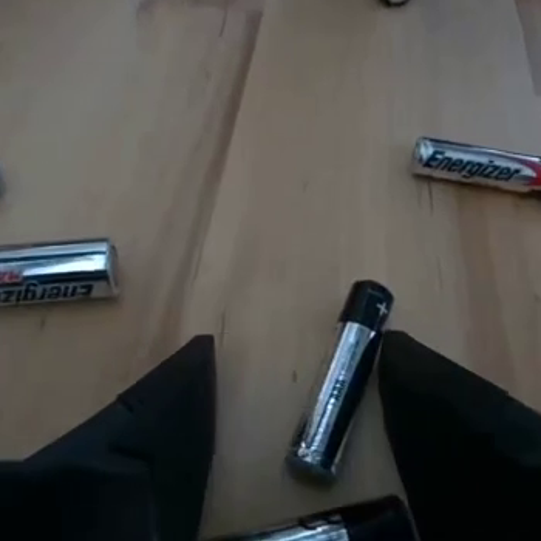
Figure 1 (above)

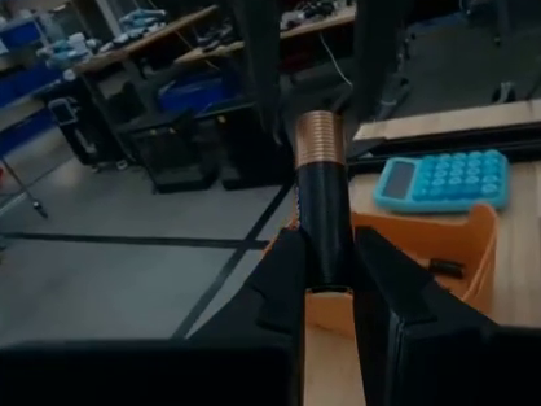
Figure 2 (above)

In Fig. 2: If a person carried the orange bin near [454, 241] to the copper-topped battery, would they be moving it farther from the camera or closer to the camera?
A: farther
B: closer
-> B
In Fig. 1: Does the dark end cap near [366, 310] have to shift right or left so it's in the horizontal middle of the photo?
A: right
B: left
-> B
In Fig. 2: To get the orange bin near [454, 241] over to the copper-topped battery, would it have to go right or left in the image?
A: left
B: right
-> A
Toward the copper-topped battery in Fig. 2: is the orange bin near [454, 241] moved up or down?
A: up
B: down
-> A
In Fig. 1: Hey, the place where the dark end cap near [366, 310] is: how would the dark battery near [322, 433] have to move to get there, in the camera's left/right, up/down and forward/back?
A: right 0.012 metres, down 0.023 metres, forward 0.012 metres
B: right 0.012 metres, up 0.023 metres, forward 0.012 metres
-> B
